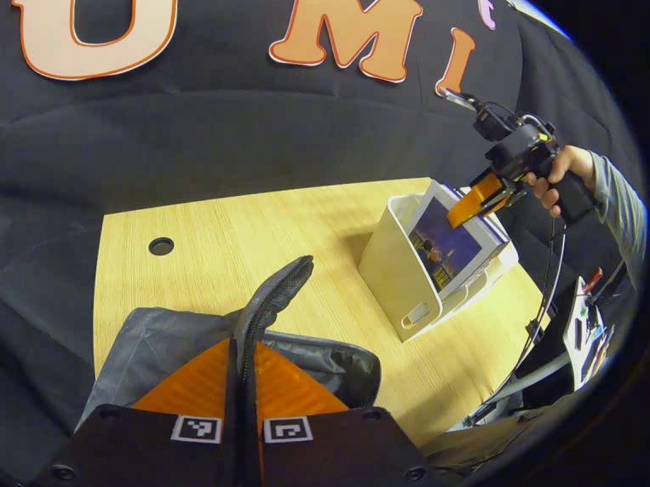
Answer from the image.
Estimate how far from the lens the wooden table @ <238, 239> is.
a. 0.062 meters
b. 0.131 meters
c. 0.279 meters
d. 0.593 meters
d.
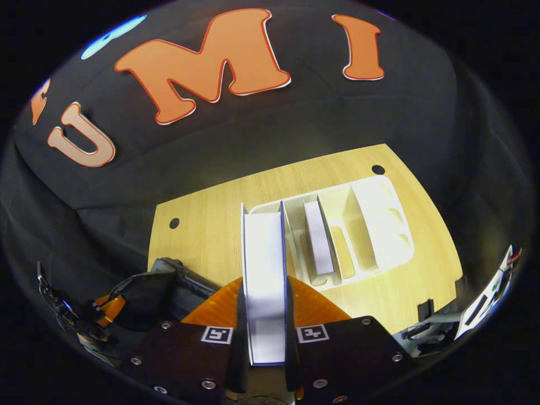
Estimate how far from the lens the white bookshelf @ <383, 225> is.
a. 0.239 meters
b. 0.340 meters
b.
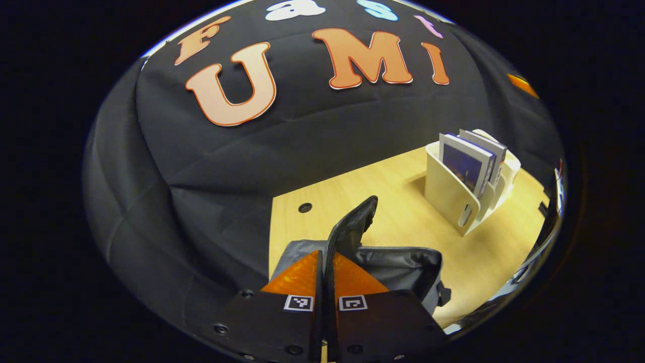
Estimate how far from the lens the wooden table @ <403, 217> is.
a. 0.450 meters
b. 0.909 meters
a.
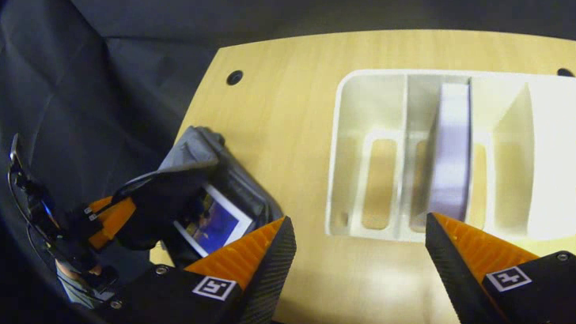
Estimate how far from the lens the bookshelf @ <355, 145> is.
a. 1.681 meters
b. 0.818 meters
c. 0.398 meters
c.
